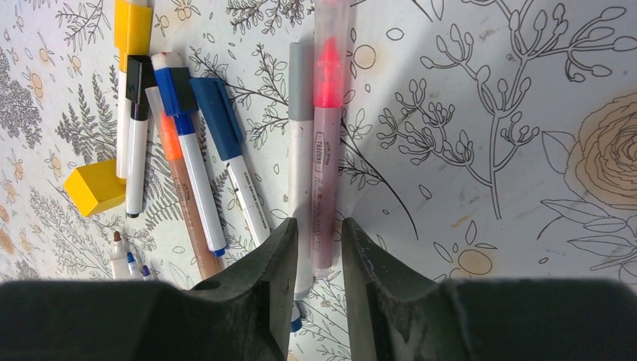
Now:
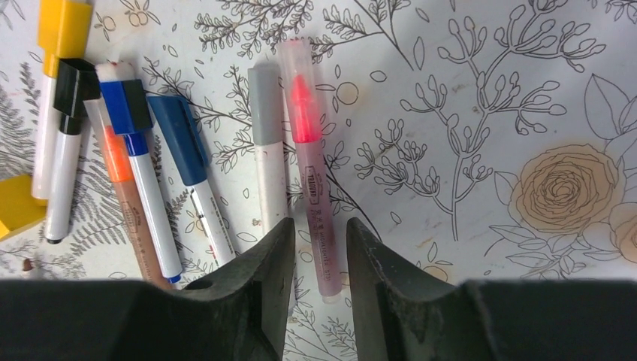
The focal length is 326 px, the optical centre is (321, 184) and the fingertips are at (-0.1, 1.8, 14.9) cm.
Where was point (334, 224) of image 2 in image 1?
[359, 200]
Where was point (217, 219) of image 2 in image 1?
[250, 194]
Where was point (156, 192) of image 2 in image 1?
[202, 170]
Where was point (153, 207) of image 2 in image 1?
[200, 184]
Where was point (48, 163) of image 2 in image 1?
[125, 147]
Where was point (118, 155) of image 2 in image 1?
[170, 135]
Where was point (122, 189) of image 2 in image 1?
[174, 166]
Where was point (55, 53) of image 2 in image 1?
[126, 51]
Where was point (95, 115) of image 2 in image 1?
[153, 101]
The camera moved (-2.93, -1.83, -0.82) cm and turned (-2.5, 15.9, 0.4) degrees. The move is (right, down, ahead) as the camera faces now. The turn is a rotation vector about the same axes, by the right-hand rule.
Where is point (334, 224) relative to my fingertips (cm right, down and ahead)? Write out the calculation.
Same point in image 1: (359, 200)
Lens distortion: small
Corrected for the turn = (359, 200) rotated by (2.5, -15.9, -0.4) degrees = (268, 186)
Disparity in x = 268 - 334 = -66 px
Pixels from centre = 268 - 321 = -53 px
Depth = (focal length * move right - pixels from centre * move ahead) / disparity = (326 * (-2.93) - (-53) * (-0.82)) / (-66) = (-955.18 - 43.46) / (-66) = -998.64 / (-66) = 15.1 cm
Right of the camera = (x - centre x) * depth / focal length = (334 - 321) * 15.1 / 326 = 0.6 cm
Down from the camera = (y - centre y) * depth / focal length = (224 - 184) * 15.1 / 326 = 1.9 cm
From the fingertips = (right, down, depth) - fingertips = (0.6, 1.9, 15.1) - (-0.1, 1.8, 14.9) = (0.7, 0.1, 0.2) cm
Between the fingers? yes
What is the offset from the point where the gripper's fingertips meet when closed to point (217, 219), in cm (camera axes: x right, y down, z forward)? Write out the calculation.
Same point in image 1: (250, 194)
Lens distortion: small
Corrected for the turn = (250, 194) rotated by (2.5, -15.9, -0.4) degrees = (146, 181)
Disparity in x = 146 - 217 = -71 px
Pixels from centre = 146 - 321 = -175 px
Depth = (focal length * move right - pixels from centre * move ahead) / disparity = (326 * (-2.93) - (-175) * (-0.82)) / (-71) = (-955.18 - 143.5) / (-71) = -1098.68 / (-71) = 15.5 cm
Right of the camera = (x - centre x) * depth / focal length = (217 - 321) * 15.5 / 326 = -4.9 cm
Down from the camera = (y - centre y) * depth / focal length = (219 - 184) * 15.5 / 326 = 1.7 cm
From the fingertips = (right, down, depth) - fingertips = (-4.9, 1.7, 15.5) - (-0.1, 1.8, 14.9) = (-4.8, -0.1, 0.6) cm
Between the fingers? maybe
